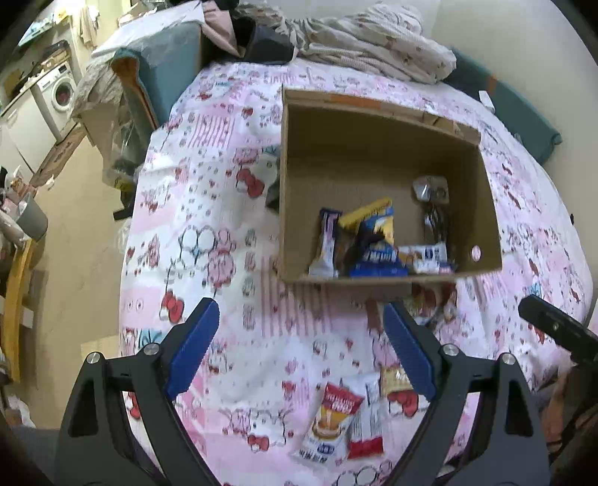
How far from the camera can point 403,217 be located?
12.24 inches

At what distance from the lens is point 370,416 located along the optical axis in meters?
0.186

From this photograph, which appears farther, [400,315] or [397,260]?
[397,260]

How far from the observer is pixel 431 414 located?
1.68 inches

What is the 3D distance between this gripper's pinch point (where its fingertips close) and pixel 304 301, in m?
0.142

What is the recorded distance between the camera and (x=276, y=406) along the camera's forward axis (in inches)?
7.79

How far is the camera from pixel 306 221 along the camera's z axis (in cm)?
29.8

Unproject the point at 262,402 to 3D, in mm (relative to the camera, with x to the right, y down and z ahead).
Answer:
(-40, 174, 199)

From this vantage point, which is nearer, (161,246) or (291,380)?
(291,380)

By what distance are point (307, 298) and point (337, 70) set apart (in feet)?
2.721

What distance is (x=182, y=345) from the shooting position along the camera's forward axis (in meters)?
0.072

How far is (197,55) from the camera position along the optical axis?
0.529m

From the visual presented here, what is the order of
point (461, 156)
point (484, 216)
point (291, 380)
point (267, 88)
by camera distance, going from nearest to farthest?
point (291, 380)
point (484, 216)
point (461, 156)
point (267, 88)

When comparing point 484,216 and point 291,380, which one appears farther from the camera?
point 484,216

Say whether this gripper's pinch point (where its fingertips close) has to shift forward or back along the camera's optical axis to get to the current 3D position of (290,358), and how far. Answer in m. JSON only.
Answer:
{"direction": "forward", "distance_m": 0.098}

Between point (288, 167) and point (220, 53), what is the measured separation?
2.499 feet

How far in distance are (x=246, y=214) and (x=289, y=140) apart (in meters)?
0.118

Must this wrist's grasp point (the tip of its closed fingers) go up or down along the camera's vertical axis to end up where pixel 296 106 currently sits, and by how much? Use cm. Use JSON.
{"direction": "up", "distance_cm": 17.7}

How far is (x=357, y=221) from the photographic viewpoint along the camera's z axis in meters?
0.277

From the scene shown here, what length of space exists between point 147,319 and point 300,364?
19.5 cm

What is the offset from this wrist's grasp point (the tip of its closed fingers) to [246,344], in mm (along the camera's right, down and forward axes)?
(-58, 80, 99)

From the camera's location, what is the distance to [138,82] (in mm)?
272

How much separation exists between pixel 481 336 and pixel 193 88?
0.861 metres

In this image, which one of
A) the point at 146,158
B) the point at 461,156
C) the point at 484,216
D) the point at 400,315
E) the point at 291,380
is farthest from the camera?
the point at 146,158

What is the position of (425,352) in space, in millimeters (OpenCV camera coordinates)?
(46, 41, 68)

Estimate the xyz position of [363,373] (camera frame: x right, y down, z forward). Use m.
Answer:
(0.073, 0.154, 0.226)

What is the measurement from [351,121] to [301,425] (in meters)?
0.345
